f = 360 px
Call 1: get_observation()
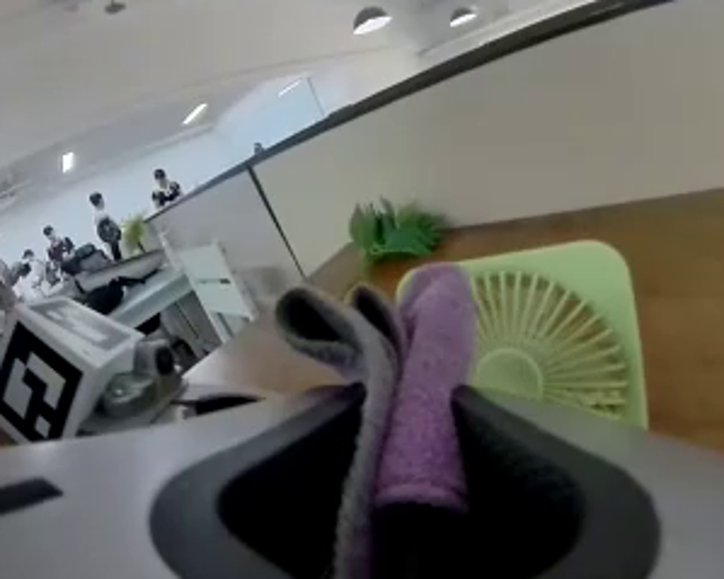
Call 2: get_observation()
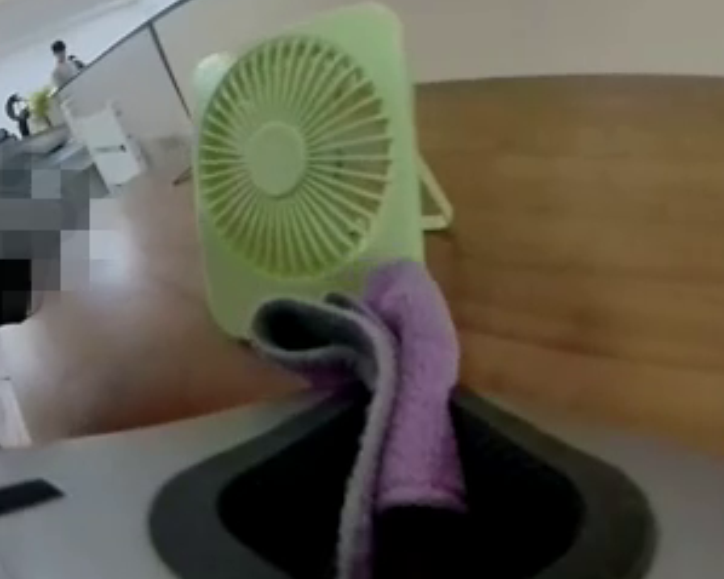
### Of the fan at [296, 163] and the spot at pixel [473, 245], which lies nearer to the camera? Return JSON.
{"result": "fan at [296, 163]"}

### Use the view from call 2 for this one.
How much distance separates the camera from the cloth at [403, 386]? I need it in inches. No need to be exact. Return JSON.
{"result_in": 4}

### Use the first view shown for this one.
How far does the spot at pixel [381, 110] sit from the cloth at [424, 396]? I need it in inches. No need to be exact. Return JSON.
{"result_in": 24}

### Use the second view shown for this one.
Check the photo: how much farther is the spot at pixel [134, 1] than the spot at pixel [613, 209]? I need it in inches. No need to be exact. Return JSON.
{"result_in": 143}

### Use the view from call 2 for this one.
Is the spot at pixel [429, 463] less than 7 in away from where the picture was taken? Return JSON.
{"result": true}

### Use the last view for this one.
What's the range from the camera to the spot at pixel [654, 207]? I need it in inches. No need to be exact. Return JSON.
{"result_in": 7}

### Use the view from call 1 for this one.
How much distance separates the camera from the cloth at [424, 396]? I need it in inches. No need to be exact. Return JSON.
{"result_in": 4}

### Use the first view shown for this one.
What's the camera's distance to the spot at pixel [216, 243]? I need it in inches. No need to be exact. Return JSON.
{"result_in": 39}

